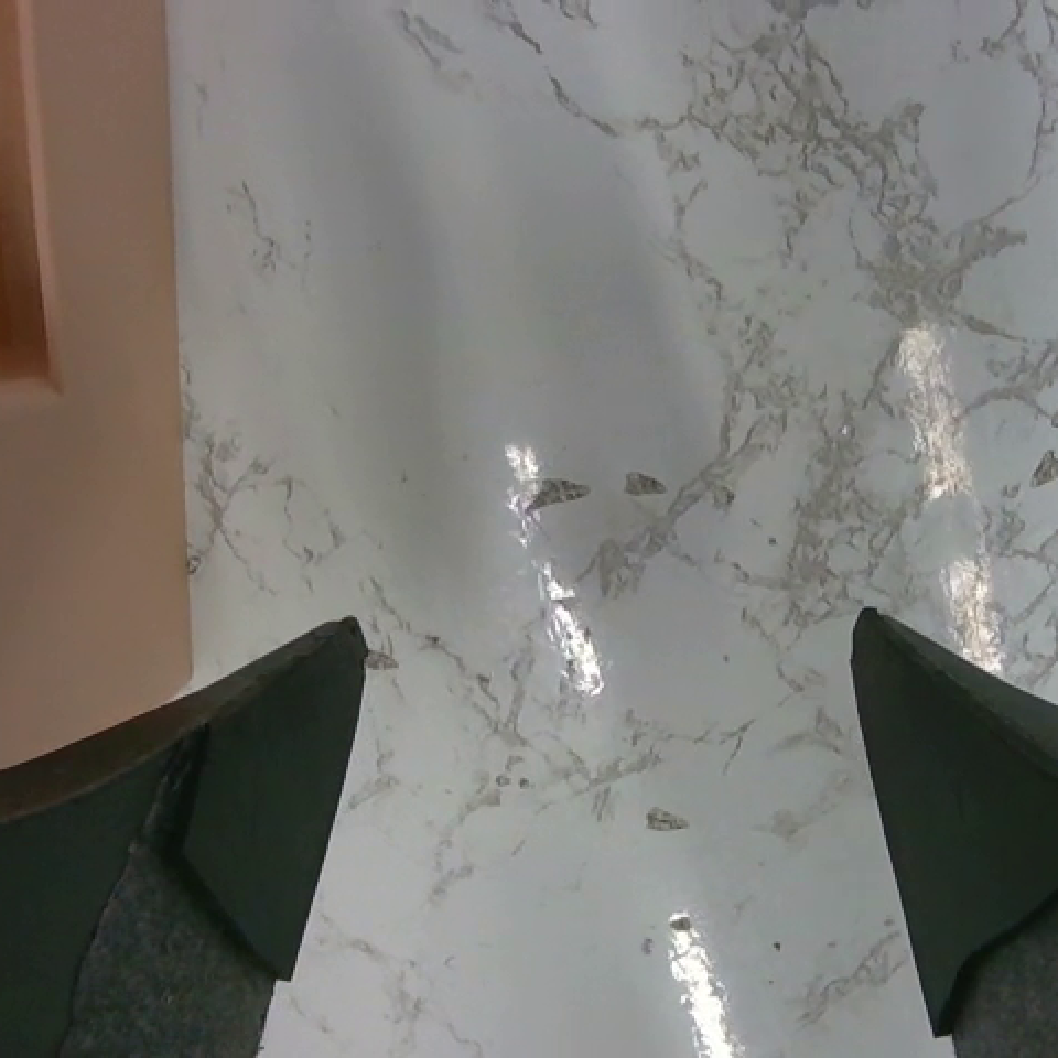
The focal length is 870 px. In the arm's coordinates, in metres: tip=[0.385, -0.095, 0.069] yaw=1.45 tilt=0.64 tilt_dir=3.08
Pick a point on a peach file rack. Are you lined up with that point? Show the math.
Peach file rack: pixel (29, 510)
Where the gripper would land if lowered straight down: (617, 553)
Gap right in the picture ~ -0.099 m
Gap up in the picture ~ 0.022 m
Picture right, in the arm's axes = (cos(yaw), sin(yaw)) = (cos(1.45), sin(1.45)) = (0.121, 0.993)
Picture up, in the arm's axes = (-sin(yaw), cos(yaw)) = (-0.993, 0.121)
Move = gap right * picture right + gap up * picture up = -0.099 * (0.121, 0.993) + 0.022 * (-0.993, 0.121) = (-0.034, -0.096) m
Goal = tip + move = (0.385, -0.095) + (-0.034, -0.096) = (0.351, -0.191) m
Distance to move = sqrt((-0.034)**2 + (-0.096)**2) = 0.102 m
Lined up (within 0.02 m)? 0.102 >= 0.02, so no
